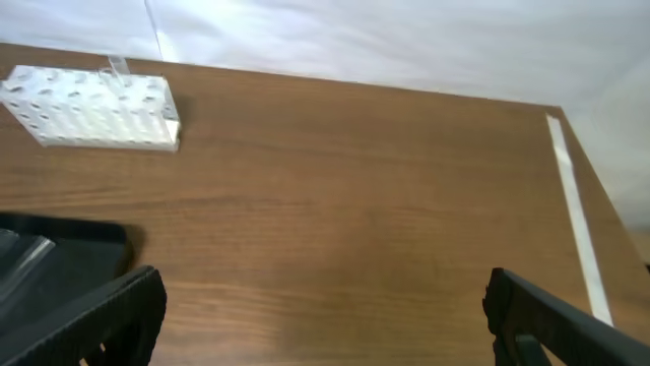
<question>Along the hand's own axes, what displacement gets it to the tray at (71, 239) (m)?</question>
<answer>Left: 0.300 m, down: 0.165 m and forward: 0.233 m.</answer>
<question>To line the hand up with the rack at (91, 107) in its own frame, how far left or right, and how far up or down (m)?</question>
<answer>Left: 0.288 m and down: 0.032 m.</answer>
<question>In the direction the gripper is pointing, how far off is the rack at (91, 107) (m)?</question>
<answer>Approx. 0.322 m.</answer>
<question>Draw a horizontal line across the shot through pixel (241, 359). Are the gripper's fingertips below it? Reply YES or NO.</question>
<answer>NO.</answer>
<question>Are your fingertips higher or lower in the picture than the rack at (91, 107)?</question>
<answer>Lower.</answer>
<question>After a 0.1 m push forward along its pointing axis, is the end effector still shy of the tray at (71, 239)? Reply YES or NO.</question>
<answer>YES.</answer>
